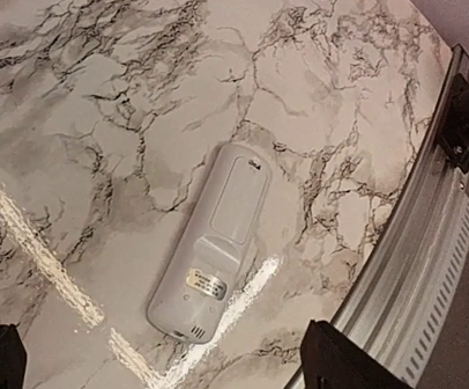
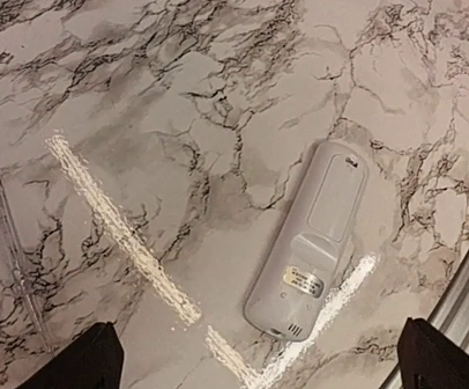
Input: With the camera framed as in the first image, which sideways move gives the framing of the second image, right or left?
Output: Left
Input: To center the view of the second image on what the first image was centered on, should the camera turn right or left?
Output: Right
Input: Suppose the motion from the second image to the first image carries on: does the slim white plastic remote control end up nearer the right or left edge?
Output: Left
